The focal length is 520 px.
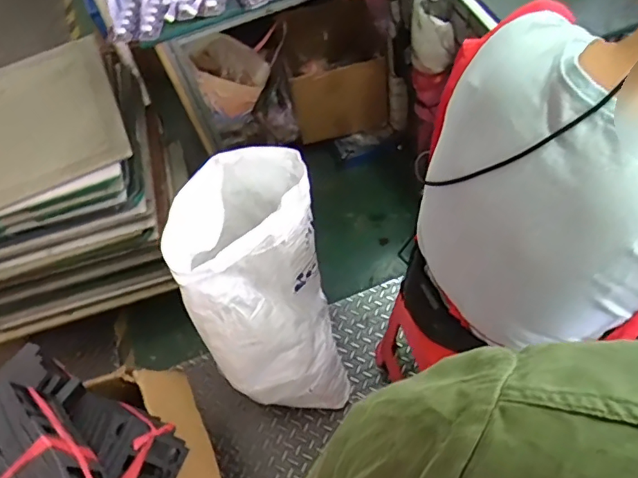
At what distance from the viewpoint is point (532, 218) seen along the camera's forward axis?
1.754ft

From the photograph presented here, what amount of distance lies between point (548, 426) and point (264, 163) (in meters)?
0.995

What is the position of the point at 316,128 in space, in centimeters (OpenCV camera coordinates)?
(-1.0, -37.6, 175.4)

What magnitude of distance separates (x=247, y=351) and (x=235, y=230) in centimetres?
31.2

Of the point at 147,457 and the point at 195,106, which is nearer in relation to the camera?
the point at 147,457

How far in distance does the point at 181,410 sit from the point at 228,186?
1.832 ft

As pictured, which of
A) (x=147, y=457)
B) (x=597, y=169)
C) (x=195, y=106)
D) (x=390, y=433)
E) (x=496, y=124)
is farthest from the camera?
(x=195, y=106)

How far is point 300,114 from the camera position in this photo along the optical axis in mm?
1696

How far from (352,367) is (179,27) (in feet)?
3.295

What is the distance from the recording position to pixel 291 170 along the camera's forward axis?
1.123 meters

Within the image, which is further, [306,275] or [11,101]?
[11,101]

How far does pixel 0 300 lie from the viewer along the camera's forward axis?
1516 mm

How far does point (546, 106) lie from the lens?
53.9 centimetres

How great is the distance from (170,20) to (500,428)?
48.15 inches

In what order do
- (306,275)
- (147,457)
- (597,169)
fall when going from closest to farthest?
(597,169) → (147,457) → (306,275)

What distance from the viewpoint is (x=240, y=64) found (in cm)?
157.6

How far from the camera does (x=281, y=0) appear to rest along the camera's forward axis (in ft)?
4.020

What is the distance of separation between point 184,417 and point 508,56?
1.078 m

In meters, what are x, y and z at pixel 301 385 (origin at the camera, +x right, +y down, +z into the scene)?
(-0.043, 0.372, 1.318)

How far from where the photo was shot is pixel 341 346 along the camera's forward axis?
5.083ft

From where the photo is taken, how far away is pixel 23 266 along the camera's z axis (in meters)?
1.479

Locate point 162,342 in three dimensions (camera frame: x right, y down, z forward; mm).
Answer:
(-497, 327, 1643)

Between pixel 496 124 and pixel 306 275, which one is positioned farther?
pixel 306 275
